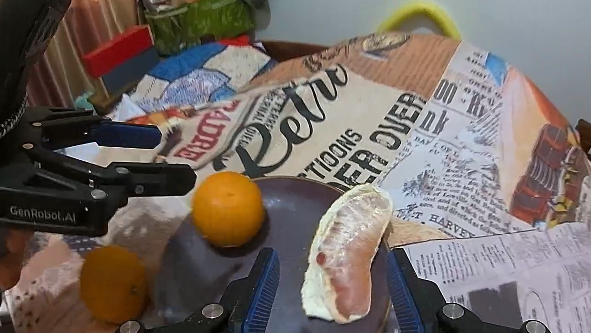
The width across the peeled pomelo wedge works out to 4.8 cm.
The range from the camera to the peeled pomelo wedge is 20.1 cm.
